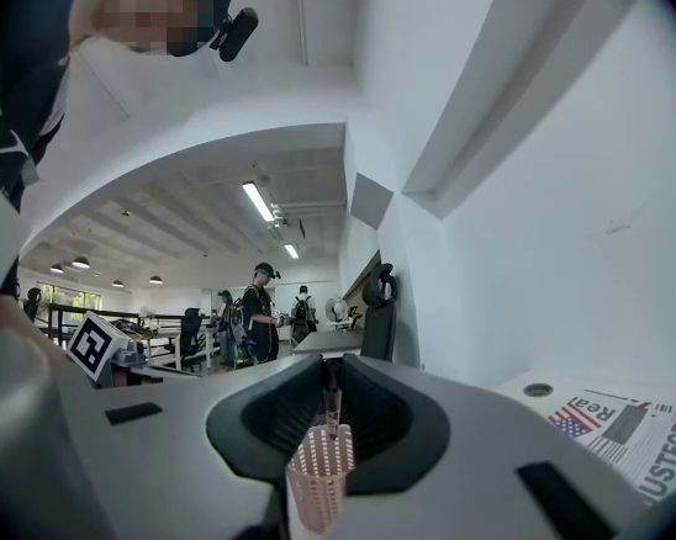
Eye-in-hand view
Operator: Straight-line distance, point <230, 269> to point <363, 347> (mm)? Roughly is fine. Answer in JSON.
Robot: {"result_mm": 4995}
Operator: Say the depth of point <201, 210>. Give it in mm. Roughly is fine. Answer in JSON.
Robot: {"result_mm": 3514}
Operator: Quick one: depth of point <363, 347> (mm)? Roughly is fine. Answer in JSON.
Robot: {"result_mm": 953}
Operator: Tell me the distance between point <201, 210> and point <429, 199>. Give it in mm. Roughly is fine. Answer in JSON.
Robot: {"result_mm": 4539}
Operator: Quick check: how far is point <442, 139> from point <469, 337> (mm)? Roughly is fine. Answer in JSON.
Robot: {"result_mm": 715}
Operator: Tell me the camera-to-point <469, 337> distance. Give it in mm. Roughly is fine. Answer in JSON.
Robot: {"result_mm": 614}
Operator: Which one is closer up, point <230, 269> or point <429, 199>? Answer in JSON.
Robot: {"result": "point <429, 199>"}
